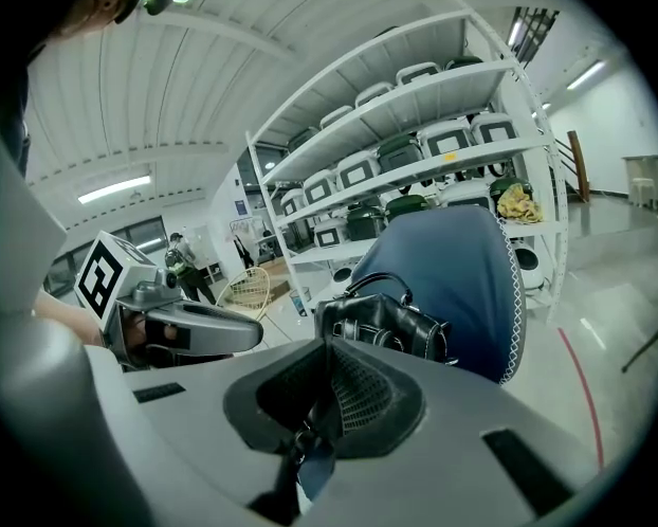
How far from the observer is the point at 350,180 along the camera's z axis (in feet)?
3.51

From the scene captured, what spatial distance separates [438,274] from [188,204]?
4976 millimetres

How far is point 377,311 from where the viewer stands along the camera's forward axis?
10.09 inches

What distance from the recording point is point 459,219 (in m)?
0.24

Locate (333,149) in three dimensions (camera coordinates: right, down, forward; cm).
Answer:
(4.2, -95.5, 117.5)

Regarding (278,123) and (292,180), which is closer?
(278,123)

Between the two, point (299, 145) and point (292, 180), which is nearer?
point (299, 145)

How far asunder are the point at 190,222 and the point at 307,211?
3853mm

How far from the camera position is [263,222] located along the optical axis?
4.62 m

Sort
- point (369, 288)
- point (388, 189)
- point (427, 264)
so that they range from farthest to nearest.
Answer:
point (388, 189) > point (369, 288) > point (427, 264)

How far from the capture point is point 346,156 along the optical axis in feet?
4.62

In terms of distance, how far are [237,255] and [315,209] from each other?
360.7 cm

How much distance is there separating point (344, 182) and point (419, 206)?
1.822 ft

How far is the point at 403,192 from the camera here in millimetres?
1359

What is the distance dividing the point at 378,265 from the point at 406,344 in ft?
0.93

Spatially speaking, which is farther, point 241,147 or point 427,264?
point 241,147

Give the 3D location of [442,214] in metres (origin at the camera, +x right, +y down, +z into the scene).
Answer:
(0.228, -0.098, 0.274)

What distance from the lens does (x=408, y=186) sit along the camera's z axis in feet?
4.31

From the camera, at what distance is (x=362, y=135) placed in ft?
3.42

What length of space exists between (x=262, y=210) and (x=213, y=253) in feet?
6.74

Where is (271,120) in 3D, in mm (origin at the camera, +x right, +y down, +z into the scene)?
(-485, -1214, 1035)

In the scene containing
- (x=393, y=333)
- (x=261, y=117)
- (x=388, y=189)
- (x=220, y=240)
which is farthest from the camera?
(x=220, y=240)

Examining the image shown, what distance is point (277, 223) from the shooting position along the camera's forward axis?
1416 mm
